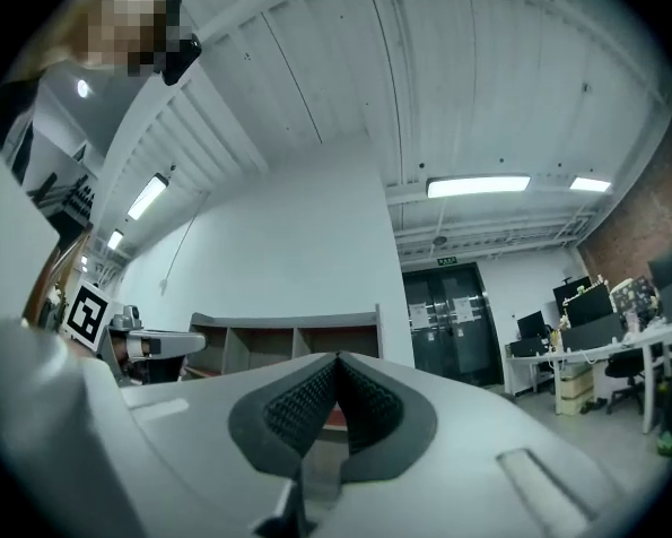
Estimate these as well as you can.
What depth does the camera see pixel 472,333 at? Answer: about 240 centimetres
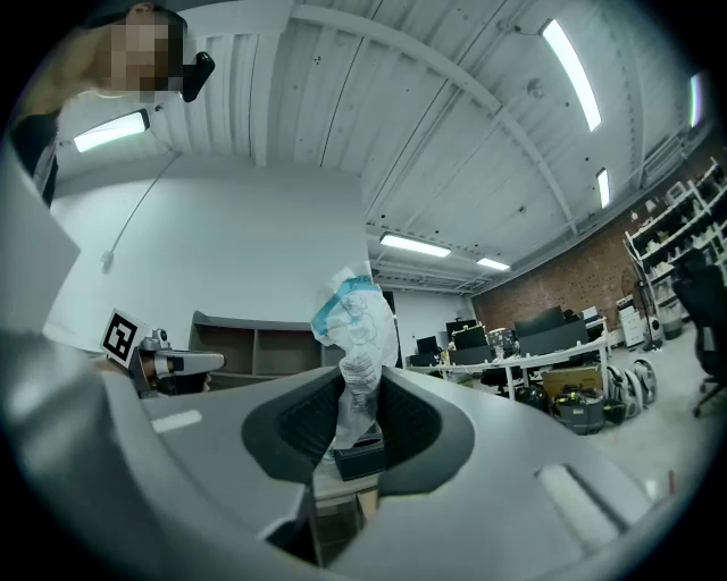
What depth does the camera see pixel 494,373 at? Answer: about 210 centimetres
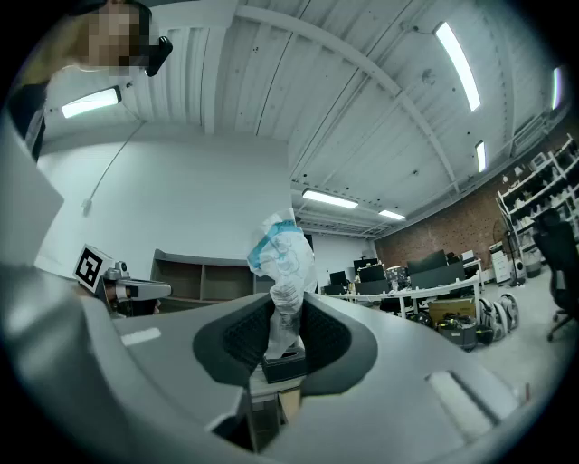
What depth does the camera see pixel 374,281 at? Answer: about 224 centimetres
